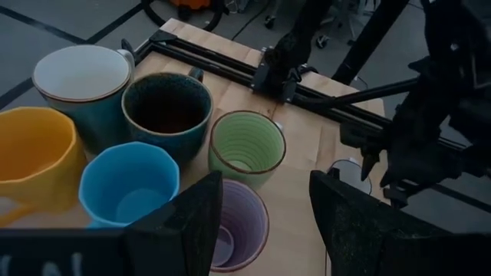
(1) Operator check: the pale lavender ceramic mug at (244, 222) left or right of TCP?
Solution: left
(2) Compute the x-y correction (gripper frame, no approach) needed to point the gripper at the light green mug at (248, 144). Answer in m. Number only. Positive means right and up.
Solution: [-0.010, -0.063]
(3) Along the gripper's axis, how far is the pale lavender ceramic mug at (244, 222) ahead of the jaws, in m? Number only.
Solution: 0.124
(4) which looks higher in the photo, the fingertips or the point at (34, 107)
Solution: the point at (34, 107)
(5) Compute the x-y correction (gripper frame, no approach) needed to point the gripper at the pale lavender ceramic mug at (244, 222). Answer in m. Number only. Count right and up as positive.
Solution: [-0.014, -0.119]
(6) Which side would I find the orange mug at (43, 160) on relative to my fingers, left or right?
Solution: left
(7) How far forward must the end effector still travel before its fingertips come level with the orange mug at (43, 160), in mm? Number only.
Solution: 159
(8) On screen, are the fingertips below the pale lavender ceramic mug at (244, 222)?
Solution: no
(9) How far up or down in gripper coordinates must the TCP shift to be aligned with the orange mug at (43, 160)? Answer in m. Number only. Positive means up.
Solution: -0.063
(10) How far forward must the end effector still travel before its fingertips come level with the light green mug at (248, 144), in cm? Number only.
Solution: 21.3
